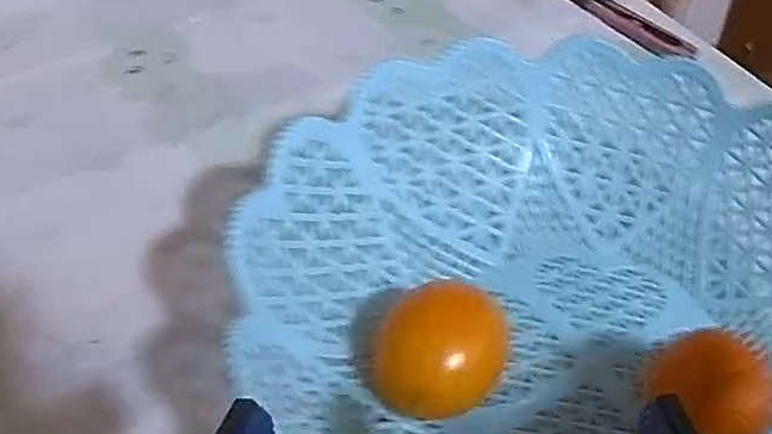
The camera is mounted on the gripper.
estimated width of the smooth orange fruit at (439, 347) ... 3.7 cm
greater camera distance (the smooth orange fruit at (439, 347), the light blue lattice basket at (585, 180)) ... The light blue lattice basket
